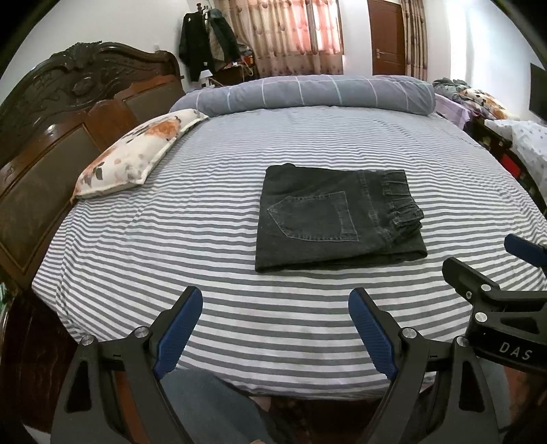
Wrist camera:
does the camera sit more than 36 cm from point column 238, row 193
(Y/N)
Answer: Y
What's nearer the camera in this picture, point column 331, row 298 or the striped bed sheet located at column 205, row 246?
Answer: point column 331, row 298
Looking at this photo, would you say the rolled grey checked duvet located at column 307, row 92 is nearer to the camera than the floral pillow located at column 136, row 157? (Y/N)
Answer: N
